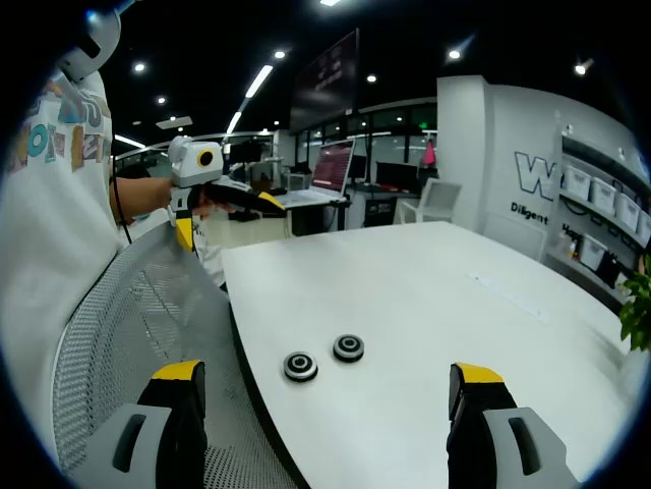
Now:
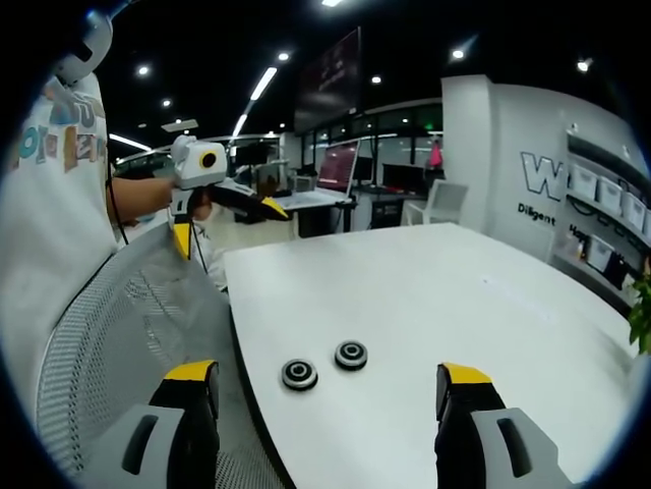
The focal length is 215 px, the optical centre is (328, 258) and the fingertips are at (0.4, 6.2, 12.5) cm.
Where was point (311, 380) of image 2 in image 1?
[311, 371]
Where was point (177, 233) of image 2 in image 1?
[181, 231]
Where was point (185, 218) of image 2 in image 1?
[187, 214]
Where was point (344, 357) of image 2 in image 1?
[342, 349]
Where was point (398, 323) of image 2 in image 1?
[393, 318]
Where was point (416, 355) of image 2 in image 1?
[412, 348]
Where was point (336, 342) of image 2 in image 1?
[334, 336]
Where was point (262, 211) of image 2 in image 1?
[263, 204]
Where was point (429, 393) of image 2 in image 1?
[440, 393]
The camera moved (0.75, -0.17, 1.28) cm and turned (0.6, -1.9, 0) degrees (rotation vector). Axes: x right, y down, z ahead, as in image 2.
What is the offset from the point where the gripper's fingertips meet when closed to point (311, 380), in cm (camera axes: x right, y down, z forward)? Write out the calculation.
Same point in image 1: (311, 371)
Lens distortion: too large to triangulate
Estimated depth ≈ 21.8 cm
Right of the camera ≈ -2.0 cm
Down from the camera ≈ 14.0 cm
From the fingertips = (right, down, depth) − fingertips = (-2.0, 14.0, 21.8) − (0.4, 6.2, 12.5) = (-2.4, 7.8, 9.3) cm
Between the fingers? no
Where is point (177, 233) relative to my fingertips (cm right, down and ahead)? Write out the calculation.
Same point in image 1: (181, 231)
Lens distortion: too large to triangulate
Estimated depth ≈ 21.4 cm
Right of the camera ≈ -18.3 cm
Down from the camera ≈ -3.0 cm
From the fingertips = (right, down, depth) − fingertips = (-18.3, -3.0, 21.4) − (0.4, 6.2, 12.5) = (-18.7, -9.2, 8.9) cm
Between the fingers? no
